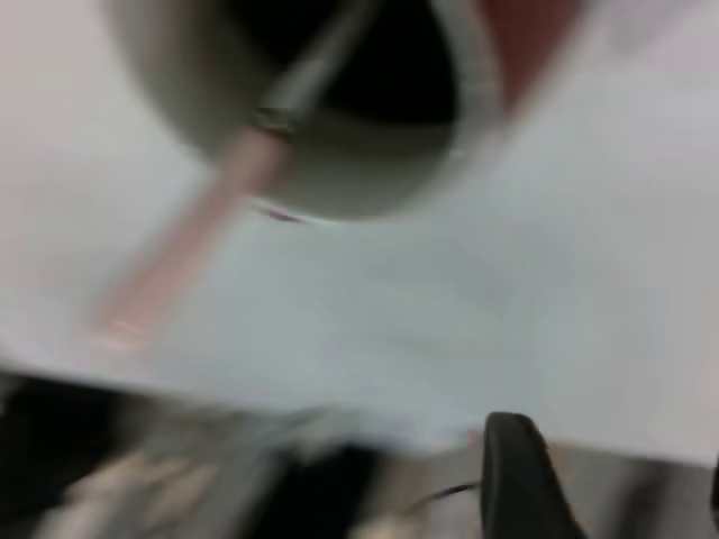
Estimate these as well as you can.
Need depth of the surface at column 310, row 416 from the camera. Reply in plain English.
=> I'd say 19.5 in.
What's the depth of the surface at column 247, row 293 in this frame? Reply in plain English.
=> Approximately 15.6 in.
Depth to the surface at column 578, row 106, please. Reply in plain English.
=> Close to 8.5 in.
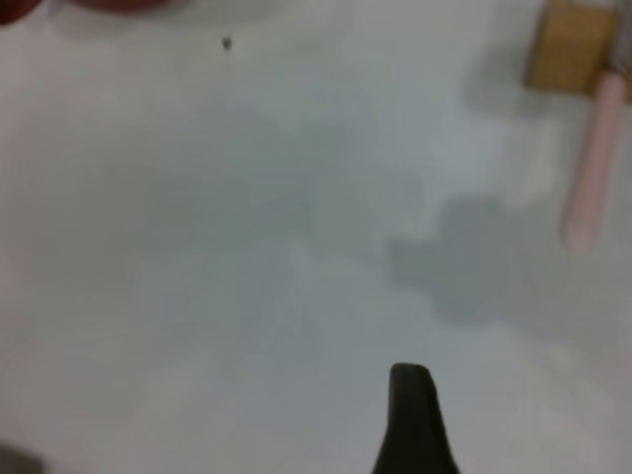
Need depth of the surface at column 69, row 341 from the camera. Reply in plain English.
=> I'd say 13.1 in.
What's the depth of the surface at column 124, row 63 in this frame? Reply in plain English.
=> Approximately 11.8 in.
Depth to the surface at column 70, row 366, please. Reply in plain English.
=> Close to 13.2 in.
